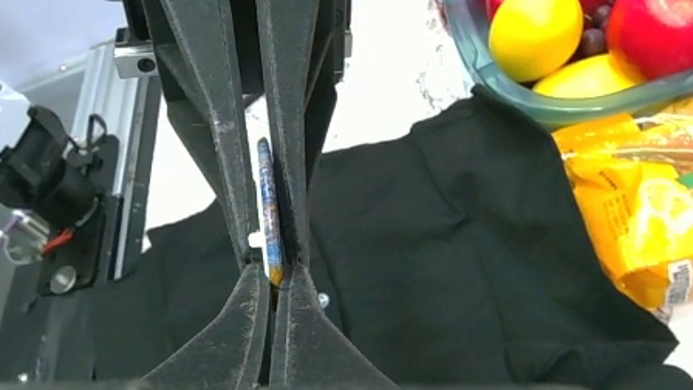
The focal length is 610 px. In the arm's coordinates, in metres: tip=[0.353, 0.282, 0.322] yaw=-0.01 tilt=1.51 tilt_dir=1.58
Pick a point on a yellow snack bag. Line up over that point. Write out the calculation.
Yellow snack bag: at (687, 198)
Spot straight below the gripper: (279, 280)
Offset right in the picture ≈ 0.165 m
Offset up in the picture ≈ 0.137 m
Picture right, in the arm's axes = (cos(yaw), sin(yaw)) = (cos(-0.01), sin(-0.01)) = (1.000, -0.010)
Picture up, in the arm's axes = (-sin(yaw), cos(yaw)) = (0.010, 1.000)
Move = offset right * picture right + offset up * picture up = 0.165 * (1.000, -0.010) + 0.137 * (0.010, 1.000) = (0.166, 0.135) m
New position = tip + move = (0.353, 0.282) + (0.166, 0.135) = (0.519, 0.417) m
Length of the move = sqrt(0.166^2 + 0.135^2) = 0.214 m
Lined up to begin with (within 0.02 m)? 0.214 >= 0.02, so no
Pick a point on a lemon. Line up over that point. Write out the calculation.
Lemon: at (535, 28)
Spot straight below the gripper: (279, 280)
Offset right in the picture ≈ 0.114 m
Offset up in the picture ≈ 0.289 m
Picture right, in the arm's axes = (cos(yaw), sin(yaw)) = (cos(-0.01), sin(-0.01)) = (1.000, -0.010)
Picture up, in the arm's axes = (-sin(yaw), cos(yaw)) = (0.010, 1.000)
Move = offset right * picture right + offset up * picture up = 0.114 * (1.000, -0.010) + 0.289 * (0.010, 1.000) = (0.117, 0.288) m
New position = tip + move = (0.353, 0.282) + (0.117, 0.288) = (0.470, 0.570) m
Length of the move = sqrt(0.117^2 + 0.288^2) = 0.311 m
Lined up to begin with (within 0.02 m)? 0.311 >= 0.02, so no
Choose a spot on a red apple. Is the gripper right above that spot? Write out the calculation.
Red apple: at (672, 11)
Spot straight below the gripper: (279, 280)
Offset right in the picture ≈ 0.189 m
Offset up in the picture ≈ 0.245 m
Picture right, in the arm's axes = (cos(yaw), sin(yaw)) = (cos(-0.01), sin(-0.01)) = (1.000, -0.010)
Picture up, in the arm's axes = (-sin(yaw), cos(yaw)) = (0.010, 1.000)
Move = offset right * picture right + offset up * picture up = 0.189 * (1.000, -0.010) + 0.245 * (0.010, 1.000) = (0.191, 0.243) m
New position = tip + move = (0.353, 0.282) + (0.191, 0.243) = (0.544, 0.525) m
Length of the move = sqrt(0.191^2 + 0.243^2) = 0.309 m
Lined up (within 0.02 m)? 0.309 >= 0.02, so no
